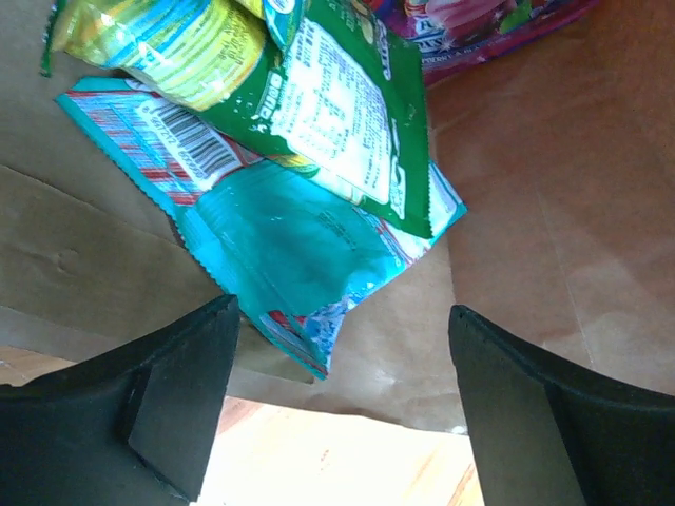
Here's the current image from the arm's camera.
(1) Which sideways direction should the gripper take to stay clear of the teal packet @ (303, 258)?
Solution: right
(2) Looking at the picture, are the fingertips to the right or to the left of the candy bag @ (458, 34)?
Solution: left
(3) For the green packet @ (331, 105), the stationary target, which direction must the candy bag @ (458, 34) be moved horizontally in the image?
Solution: left
(4) In camera depth, does carrying the teal packet @ (303, 258) to the candy bag @ (458, 34) take it farther from the lens or closer to the lens?
Solution: farther
(5) Suppose the green packet @ (331, 105) doesn't move. Would the candy bag @ (458, 34) have to travel farther from the camera or closer to the camera to reach it?
Solution: closer
